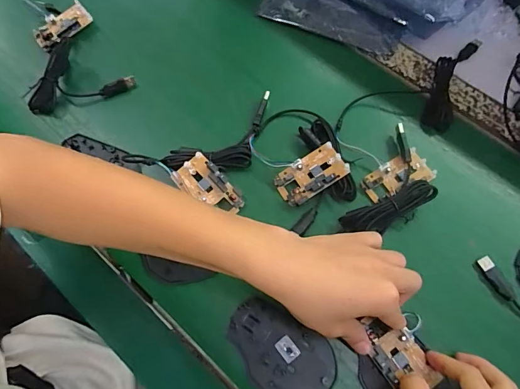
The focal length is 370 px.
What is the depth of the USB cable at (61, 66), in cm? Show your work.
Opposite edges: (57, 42), (135, 88)
True size ≈ 11.4 cm
Apparent size = √((135 - 57)² + (88 - 42)²) = 91 px
Distance from the camera = focal length × true size / apparent size = 370 × 11.4 / 91 = 46.4 cm
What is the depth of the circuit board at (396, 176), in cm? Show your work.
Opposite edges: (366, 195), (426, 161)
True size ≈ 7.9 cm
Apparent size = √((426 - 366)² + (195 - 161)²) = 69 px
Distance from the camera = focal length × true size / apparent size = 370 × 7.9 / 69 = 42.4 cm
